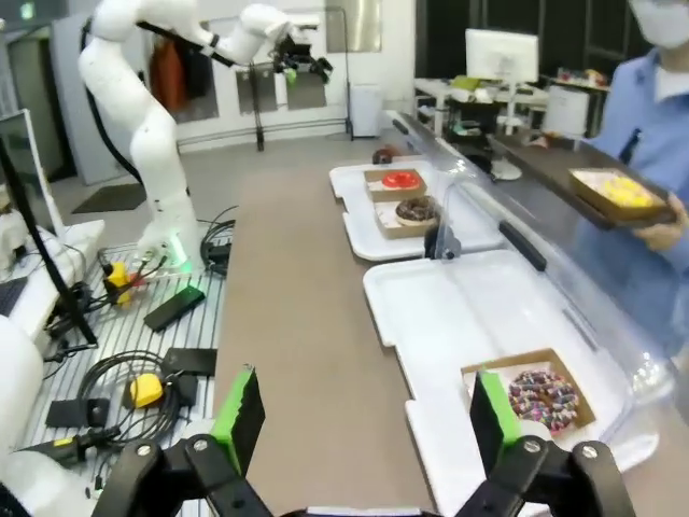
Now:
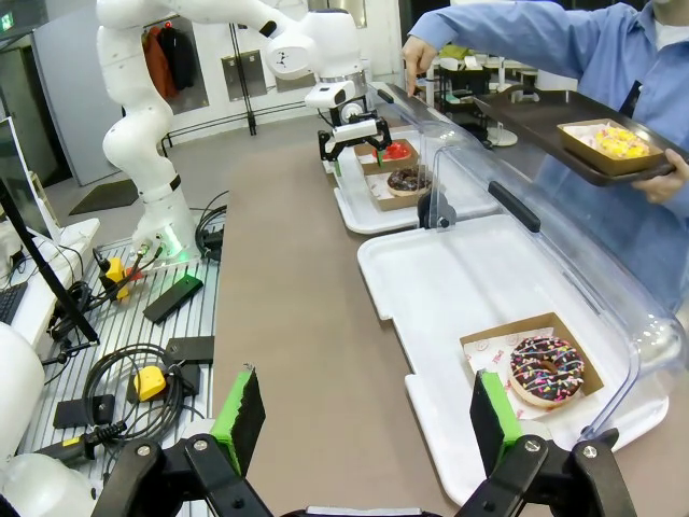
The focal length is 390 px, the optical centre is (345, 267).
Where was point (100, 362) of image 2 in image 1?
[97, 365]
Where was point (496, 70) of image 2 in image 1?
[506, 104]
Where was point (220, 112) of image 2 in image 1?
[229, 125]
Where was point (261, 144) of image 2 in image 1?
[268, 161]
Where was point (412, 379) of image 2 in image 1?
[412, 405]
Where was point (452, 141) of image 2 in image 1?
[463, 176]
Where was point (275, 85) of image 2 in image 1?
[285, 103]
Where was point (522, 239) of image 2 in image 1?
[525, 276]
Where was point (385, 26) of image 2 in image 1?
[400, 51]
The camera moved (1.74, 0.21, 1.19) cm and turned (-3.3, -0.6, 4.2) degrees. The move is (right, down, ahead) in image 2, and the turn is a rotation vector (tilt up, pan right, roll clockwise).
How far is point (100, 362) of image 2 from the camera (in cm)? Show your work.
Match in image 1: (97, 365)
Lens distortion: too large to triangulate
Estimated depth ~ 66.5 cm
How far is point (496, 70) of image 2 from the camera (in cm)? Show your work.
Match in image 1: (506, 104)
Lens distortion: too large to triangulate
Estimated depth ~ 300.9 cm
